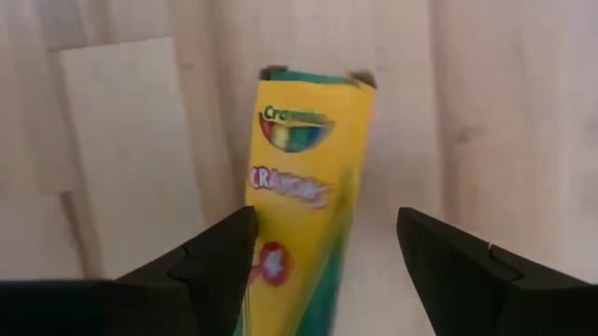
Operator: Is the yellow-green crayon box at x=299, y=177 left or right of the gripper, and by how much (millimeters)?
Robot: left 11 millimeters
